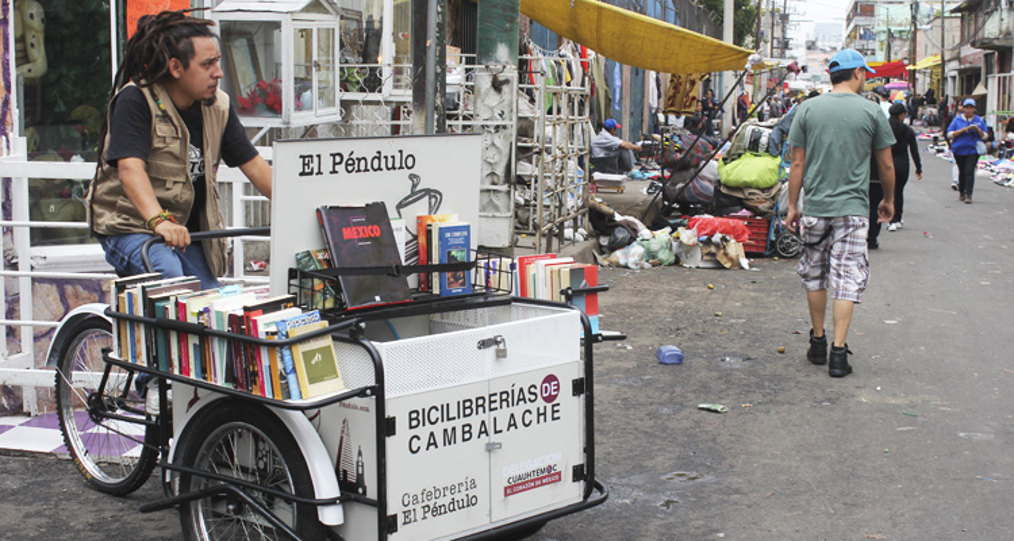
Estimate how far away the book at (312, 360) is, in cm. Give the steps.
Edge pixels: (305, 324), (323, 398)
Physical size ≈ 23.0 cm
Size in pixels = sqrt((323 - 305)^2 + (398 - 324)^2) = 76 px
Focal length ≈ 1030 px
Depth = focal length * physical size / size in pixels = 1030 * 23.0 / 76 = 311.7 cm
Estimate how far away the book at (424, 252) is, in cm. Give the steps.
Edge pixels: (423, 215), (425, 291)
Physical size ≈ 28.7 cm
Size in pixels = sqrt((425 - 423)^2 + (291 - 215)^2) = 76 px
Depth = focal length * physical size / size in pixels = 1030 * 28.7 / 76 = 389.0 cm
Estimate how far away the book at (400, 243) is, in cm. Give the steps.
Edge pixels: (394, 217), (406, 264)
Physical size ≈ 17.8 cm
Size in pixels = sqrt((406 - 394)^2 + (264 - 217)^2) = 49 px
Depth = focal length * physical size / size in pixels = 1030 * 17.8 / 49 = 374.2 cm
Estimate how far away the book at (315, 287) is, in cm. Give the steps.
Edge pixels: (311, 250), (319, 309)
Physical size ≈ 20.4 cm
Size in pixels = sqrt((319 - 311)^2 + (309 - 250)^2) = 60 px
Depth = focal length * physical size / size in pixels = 1030 * 20.4 / 60 = 350.2 cm
